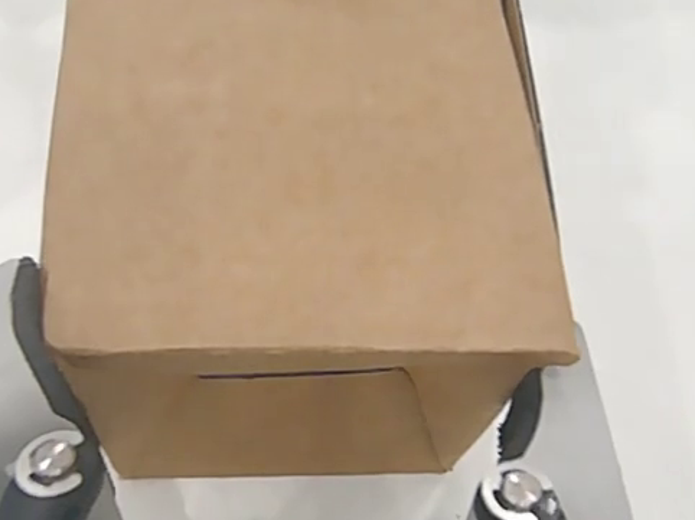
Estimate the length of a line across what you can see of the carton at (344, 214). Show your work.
Real size ≈ 8.3 cm
Edges: (43, 221), (554, 210)
Apparent size = √((554 - 43)² + (221 - 210)²) = 511 px
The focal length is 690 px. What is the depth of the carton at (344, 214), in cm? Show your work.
Distance = focal length × real size / apparent size = 690 × 8.3 / 511 = 11.2 cm
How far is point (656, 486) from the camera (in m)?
0.175
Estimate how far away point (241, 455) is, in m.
0.147
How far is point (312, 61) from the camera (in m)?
0.125
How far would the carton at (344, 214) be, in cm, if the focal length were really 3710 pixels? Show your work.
Distance = focal length × real size / apparent size = 3710 × 8.3 / 511 = 60.3 cm
